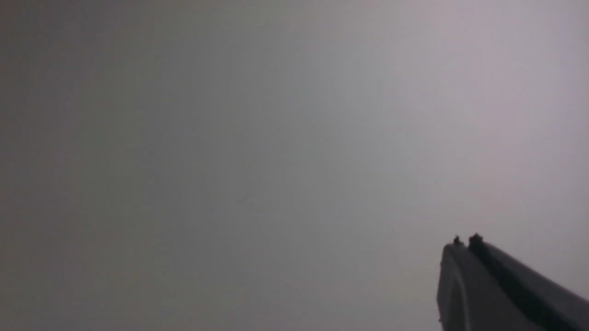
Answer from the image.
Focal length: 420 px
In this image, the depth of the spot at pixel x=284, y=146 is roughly 17.8 in.
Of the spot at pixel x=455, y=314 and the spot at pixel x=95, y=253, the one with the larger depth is the spot at pixel x=95, y=253.
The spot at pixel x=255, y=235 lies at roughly 17.8 in from the camera.
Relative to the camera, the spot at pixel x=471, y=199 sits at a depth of 18.5 in.
